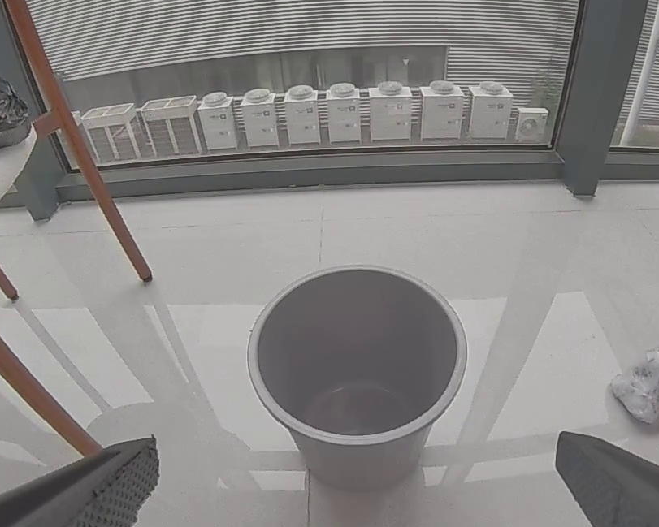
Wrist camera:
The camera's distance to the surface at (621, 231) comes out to 81.6 cm.
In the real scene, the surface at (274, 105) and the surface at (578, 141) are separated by 70.9 cm, point to point.
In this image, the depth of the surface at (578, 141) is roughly 84.5 cm.
